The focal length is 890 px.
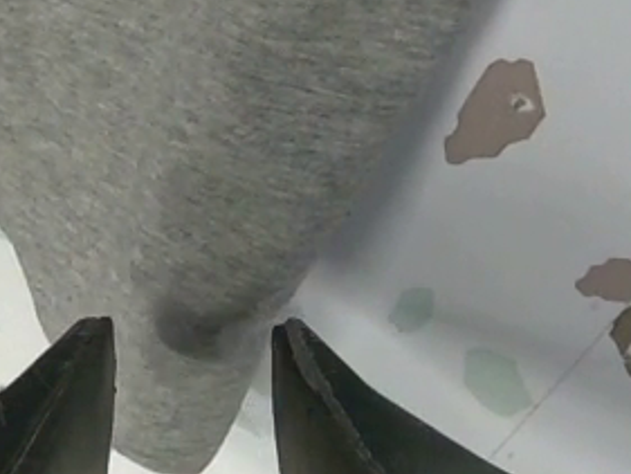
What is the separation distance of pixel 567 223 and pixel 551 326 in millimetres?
20

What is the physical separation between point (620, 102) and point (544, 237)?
0.026 m

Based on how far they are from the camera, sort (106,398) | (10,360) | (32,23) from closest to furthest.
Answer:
1. (106,398)
2. (32,23)
3. (10,360)

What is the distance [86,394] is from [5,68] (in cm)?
8.4

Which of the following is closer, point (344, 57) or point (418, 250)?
point (344, 57)

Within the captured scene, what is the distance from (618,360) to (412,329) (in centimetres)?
3.6

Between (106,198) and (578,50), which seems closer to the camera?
(578,50)

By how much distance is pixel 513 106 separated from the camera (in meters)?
0.144

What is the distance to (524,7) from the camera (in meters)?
0.137

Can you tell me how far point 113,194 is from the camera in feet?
0.533

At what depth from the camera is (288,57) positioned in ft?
0.447

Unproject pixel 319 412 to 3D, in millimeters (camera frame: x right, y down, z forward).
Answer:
(0, 20, 102)

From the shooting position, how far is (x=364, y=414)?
10.1 cm

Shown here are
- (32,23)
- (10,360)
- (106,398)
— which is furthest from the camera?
(10,360)

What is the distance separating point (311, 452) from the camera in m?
0.105

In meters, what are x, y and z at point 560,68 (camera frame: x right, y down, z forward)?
(0.037, -0.026, 0.139)

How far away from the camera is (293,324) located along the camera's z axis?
0.465 ft

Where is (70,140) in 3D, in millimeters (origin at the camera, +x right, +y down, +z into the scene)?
(-47, -19, 166)

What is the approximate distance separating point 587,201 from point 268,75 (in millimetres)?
55

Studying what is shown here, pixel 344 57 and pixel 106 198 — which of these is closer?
pixel 344 57

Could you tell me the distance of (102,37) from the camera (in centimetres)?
15.4

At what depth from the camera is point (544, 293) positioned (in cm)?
15.7
